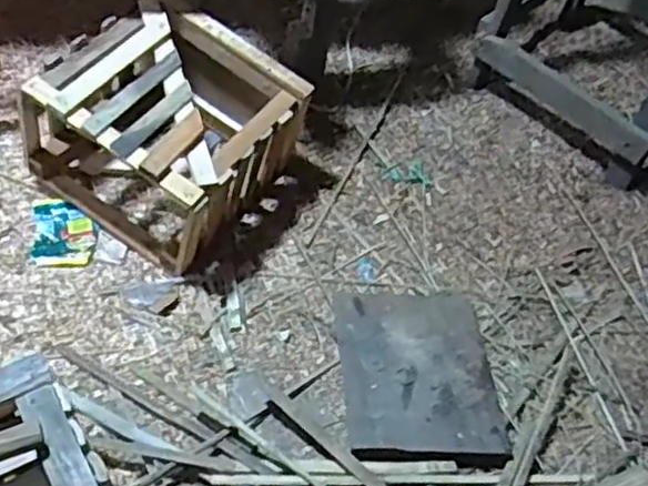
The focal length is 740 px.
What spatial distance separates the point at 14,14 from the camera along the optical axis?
51.60 inches

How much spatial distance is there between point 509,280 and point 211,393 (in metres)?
0.516

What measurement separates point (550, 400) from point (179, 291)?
1.811ft

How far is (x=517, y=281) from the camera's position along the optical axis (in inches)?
47.34

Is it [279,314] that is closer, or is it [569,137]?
[279,314]

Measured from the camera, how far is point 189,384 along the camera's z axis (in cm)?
99.3

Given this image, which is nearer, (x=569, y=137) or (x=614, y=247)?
(x=614, y=247)

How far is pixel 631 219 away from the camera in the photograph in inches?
52.16

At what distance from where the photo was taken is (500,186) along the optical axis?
4.432 feet

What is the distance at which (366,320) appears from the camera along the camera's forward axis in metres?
1.061

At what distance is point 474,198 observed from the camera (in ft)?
4.330

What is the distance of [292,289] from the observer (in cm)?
113.8

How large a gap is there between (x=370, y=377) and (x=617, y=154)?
0.702m

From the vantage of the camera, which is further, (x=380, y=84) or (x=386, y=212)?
(x=380, y=84)

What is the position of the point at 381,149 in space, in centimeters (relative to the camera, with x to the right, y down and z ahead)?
(10.4, -17.2, 137.2)

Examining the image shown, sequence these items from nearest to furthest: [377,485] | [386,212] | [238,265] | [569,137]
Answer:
[377,485] → [238,265] → [386,212] → [569,137]

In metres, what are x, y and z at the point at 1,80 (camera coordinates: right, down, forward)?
(-0.548, -0.276, 1.240)

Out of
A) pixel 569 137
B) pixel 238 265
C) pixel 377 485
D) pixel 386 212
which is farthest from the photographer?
pixel 569 137

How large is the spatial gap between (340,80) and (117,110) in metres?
0.586

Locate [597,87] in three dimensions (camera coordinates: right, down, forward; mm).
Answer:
(566, -323, 1570)

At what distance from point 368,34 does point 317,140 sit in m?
0.429

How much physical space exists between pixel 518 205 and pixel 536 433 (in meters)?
0.446

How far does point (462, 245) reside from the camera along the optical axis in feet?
4.065
